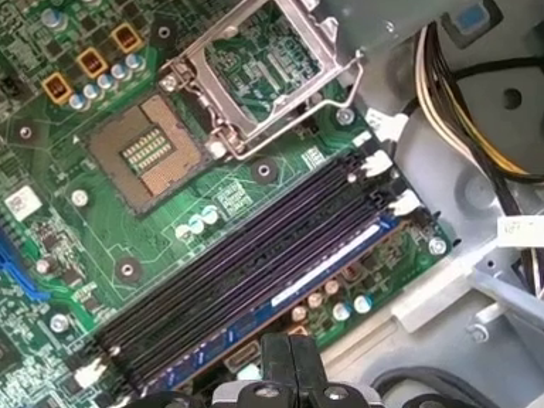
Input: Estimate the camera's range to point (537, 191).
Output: 25.8 cm
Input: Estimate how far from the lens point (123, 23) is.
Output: 23.0 cm
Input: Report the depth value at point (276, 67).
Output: 24.5 cm
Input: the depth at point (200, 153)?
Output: 24.3 cm
